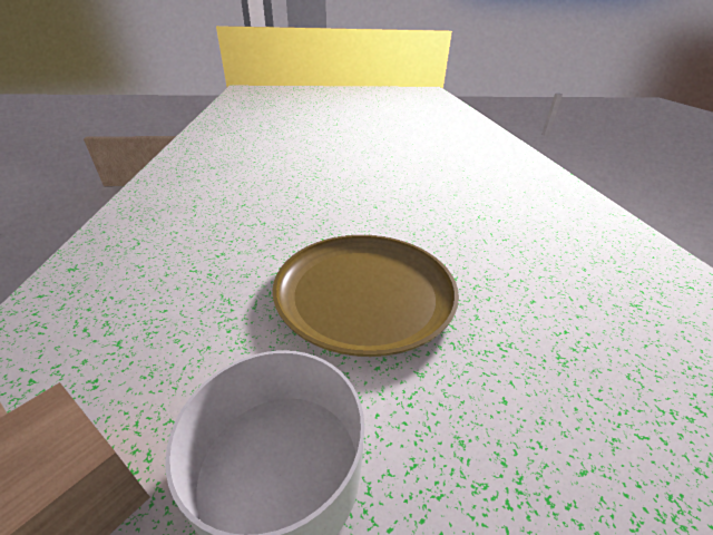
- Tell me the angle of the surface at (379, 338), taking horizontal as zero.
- ~0°
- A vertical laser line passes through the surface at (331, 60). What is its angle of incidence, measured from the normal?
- ~90°
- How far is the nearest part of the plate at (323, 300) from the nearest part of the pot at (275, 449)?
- ~3.8 centimeters
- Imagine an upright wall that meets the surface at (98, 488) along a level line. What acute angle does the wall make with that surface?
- ~0°
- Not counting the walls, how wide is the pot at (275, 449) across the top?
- ~9.9 centimeters
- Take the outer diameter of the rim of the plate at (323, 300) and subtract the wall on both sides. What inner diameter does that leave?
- ~17.4 centimeters
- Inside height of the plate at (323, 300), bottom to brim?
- ~1.3 centimeters
